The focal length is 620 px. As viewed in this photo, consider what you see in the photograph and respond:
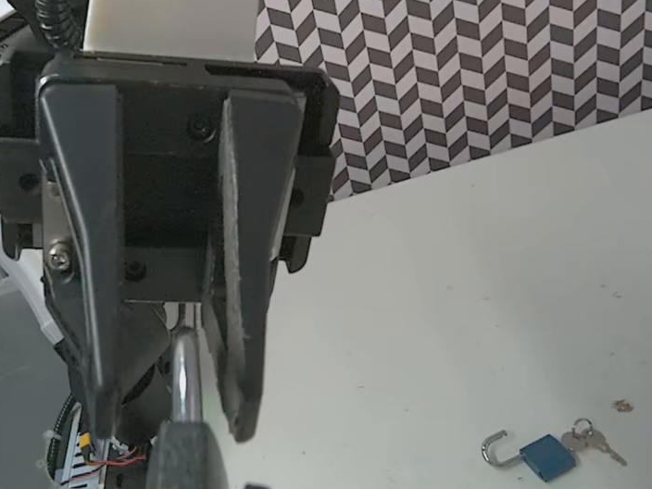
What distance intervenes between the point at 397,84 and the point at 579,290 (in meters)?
0.294

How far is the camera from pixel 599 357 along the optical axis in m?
0.562

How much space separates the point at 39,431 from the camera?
57.7 centimetres

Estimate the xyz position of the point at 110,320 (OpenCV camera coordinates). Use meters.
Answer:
(-0.042, 0.014, 0.117)

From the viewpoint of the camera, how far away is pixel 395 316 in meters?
0.626

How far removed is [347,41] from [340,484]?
45.0 cm

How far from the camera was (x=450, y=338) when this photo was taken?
59.7 cm

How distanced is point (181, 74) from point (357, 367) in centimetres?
45.9

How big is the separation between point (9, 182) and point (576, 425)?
461mm

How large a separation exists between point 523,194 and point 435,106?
14.7 cm

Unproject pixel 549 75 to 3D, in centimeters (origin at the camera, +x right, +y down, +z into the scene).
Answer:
(25.0, -19.4, 80.5)

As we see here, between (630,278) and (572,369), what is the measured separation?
112 millimetres

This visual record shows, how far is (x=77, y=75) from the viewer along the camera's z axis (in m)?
0.143

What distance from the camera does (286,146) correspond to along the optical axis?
155mm

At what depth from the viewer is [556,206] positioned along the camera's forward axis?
70.3 cm

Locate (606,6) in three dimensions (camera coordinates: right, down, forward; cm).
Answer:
(29.8, -25.5, 76.7)

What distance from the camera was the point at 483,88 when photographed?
2.619ft

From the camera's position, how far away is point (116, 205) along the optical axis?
13.0cm
